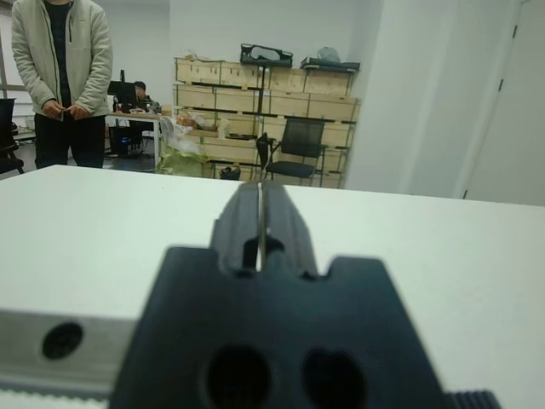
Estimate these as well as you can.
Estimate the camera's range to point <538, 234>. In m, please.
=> ~0.42 m.
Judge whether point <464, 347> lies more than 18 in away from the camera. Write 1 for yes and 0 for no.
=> 0
